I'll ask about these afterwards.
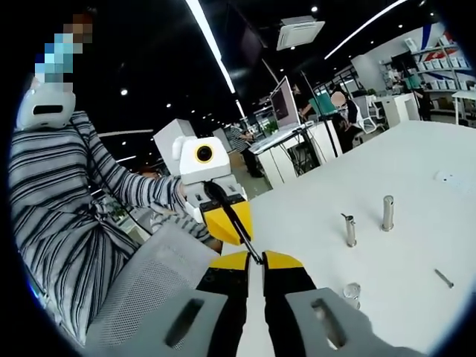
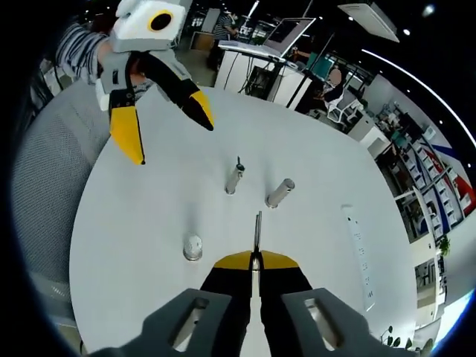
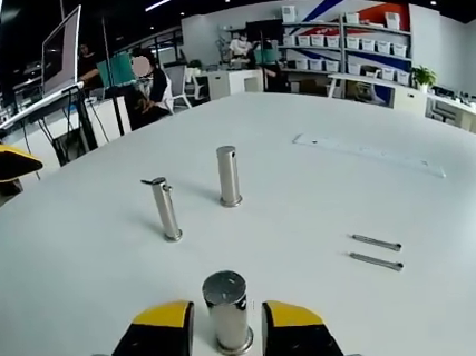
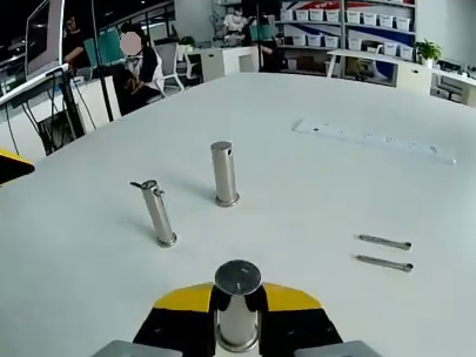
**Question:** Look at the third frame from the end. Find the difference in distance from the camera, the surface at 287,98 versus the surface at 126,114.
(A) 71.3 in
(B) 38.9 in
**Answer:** A

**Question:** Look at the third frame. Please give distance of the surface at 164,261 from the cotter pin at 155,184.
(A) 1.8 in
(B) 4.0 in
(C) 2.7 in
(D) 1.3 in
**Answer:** C

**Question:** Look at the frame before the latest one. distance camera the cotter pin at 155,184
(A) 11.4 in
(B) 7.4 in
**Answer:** B

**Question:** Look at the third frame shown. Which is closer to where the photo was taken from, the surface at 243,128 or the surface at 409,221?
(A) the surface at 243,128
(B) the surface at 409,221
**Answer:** B

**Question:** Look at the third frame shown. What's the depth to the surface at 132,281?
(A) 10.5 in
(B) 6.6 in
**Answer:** B

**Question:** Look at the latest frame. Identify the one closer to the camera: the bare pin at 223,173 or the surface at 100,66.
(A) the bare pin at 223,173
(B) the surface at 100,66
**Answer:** A

